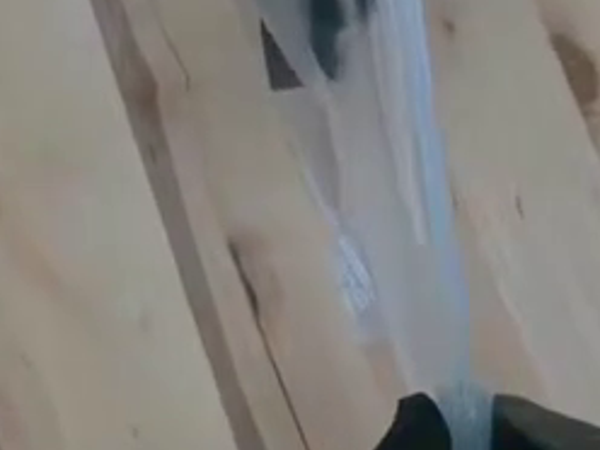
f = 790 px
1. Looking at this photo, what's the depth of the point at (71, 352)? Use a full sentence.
The range from the camera to the point at (71, 352) is 232 mm.
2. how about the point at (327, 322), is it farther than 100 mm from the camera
Yes.
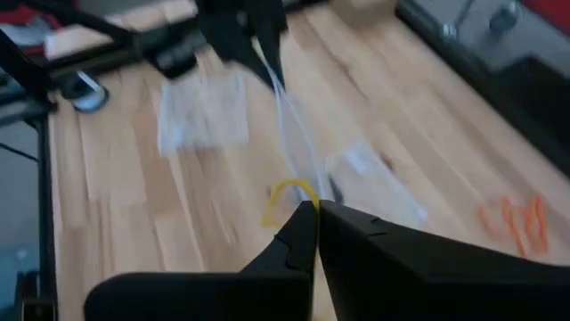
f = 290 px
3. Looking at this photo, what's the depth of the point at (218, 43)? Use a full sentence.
The range from the camera to the point at (218, 43) is 246 mm.
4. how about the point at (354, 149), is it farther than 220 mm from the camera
Yes.
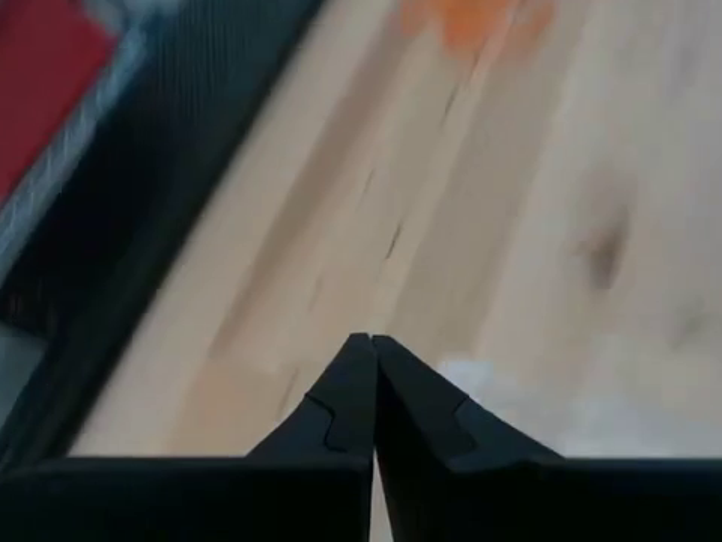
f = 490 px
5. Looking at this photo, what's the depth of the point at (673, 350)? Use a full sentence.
The range from the camera to the point at (673, 350) is 198 mm.
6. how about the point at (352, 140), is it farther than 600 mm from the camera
No.
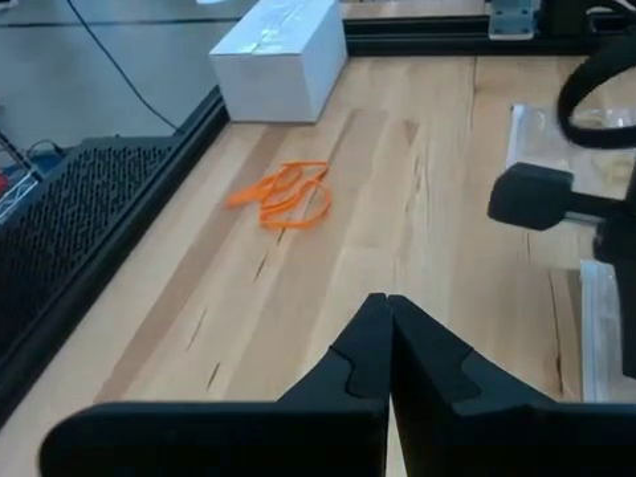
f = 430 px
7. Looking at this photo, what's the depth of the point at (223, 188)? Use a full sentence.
The range from the camera to the point at (223, 188) is 421 mm.
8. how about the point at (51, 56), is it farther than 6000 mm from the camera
No.
